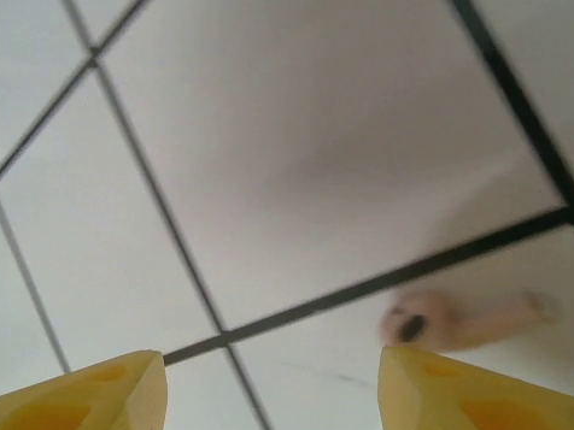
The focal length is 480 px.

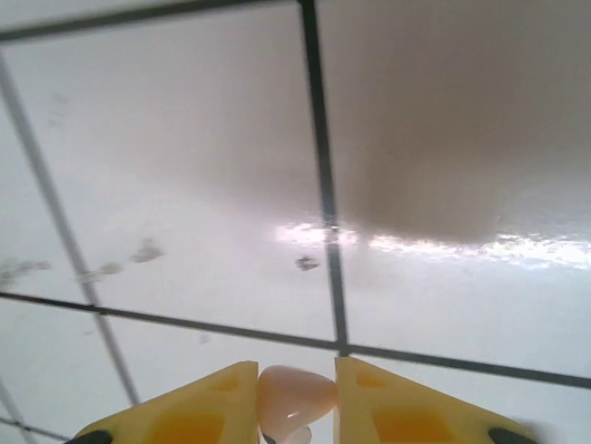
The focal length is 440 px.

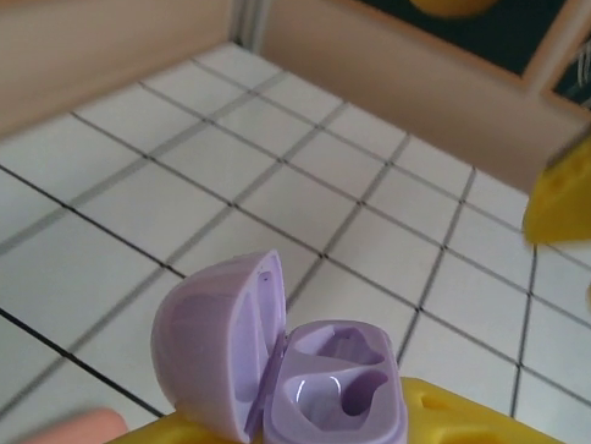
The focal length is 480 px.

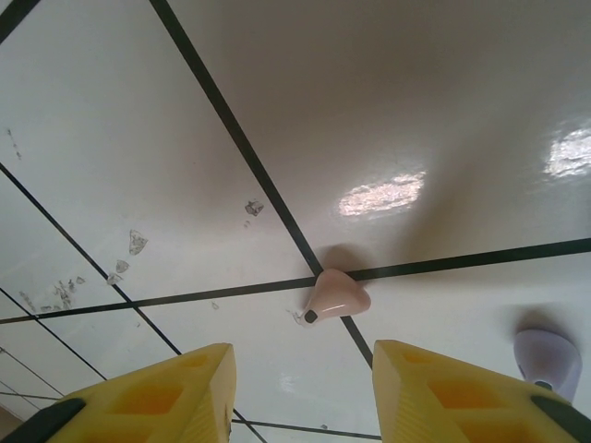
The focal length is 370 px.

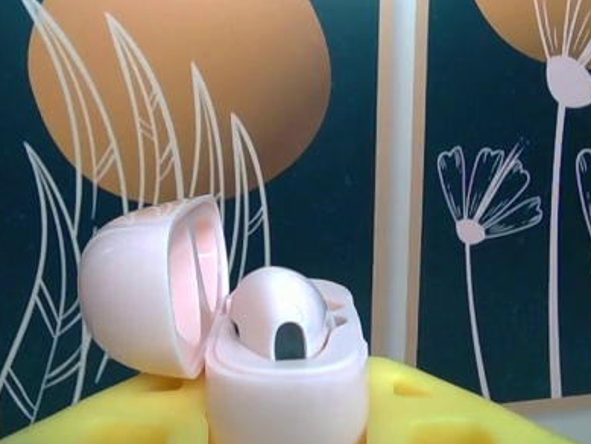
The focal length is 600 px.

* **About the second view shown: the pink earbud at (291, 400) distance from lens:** 9cm.
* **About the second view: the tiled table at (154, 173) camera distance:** 13cm.
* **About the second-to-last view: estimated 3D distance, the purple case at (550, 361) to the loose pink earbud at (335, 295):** 6cm.
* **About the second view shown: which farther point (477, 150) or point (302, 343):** Point (302, 343).
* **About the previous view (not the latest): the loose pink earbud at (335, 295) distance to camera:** 10cm.
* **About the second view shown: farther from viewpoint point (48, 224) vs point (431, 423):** Point (48, 224).
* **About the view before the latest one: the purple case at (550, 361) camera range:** 9cm.
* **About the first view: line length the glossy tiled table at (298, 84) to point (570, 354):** 8cm.
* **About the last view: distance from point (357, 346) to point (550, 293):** 55cm.
